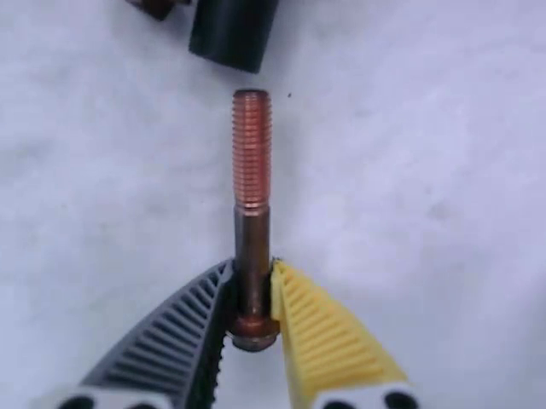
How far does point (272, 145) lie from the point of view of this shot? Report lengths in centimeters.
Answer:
11.4
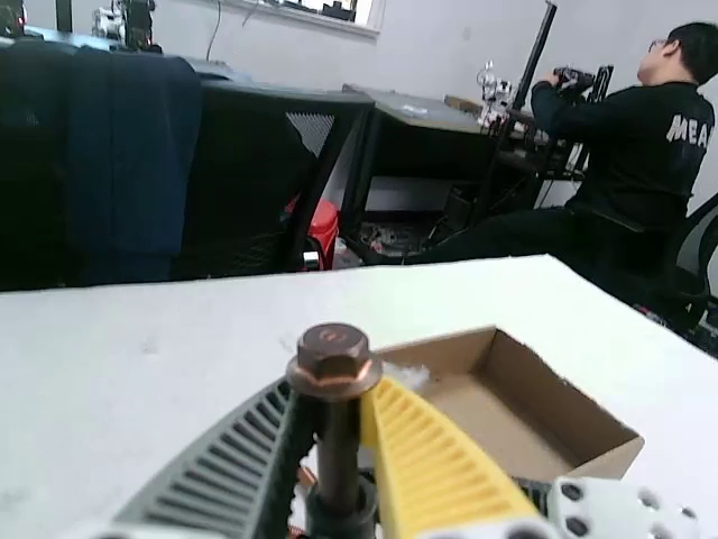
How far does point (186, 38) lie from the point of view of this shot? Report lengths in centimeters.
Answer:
202.9
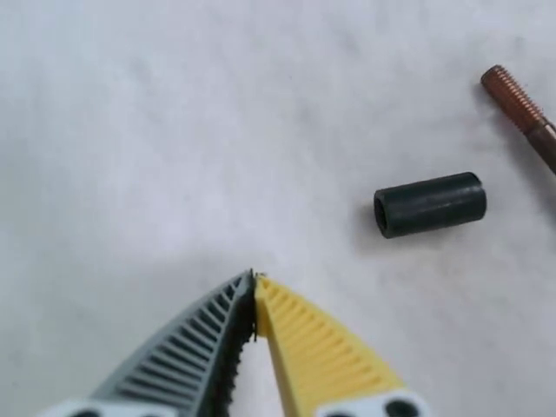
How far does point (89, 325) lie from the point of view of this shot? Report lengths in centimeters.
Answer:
14.4
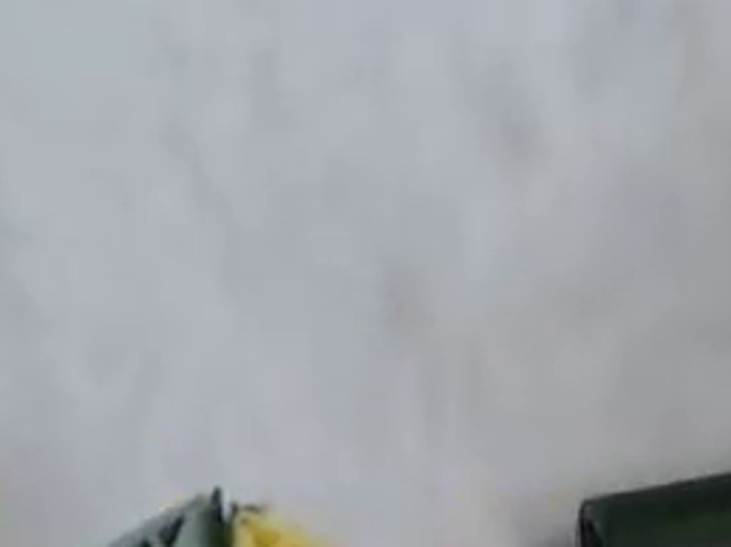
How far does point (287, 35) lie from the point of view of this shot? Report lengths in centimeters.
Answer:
21.9
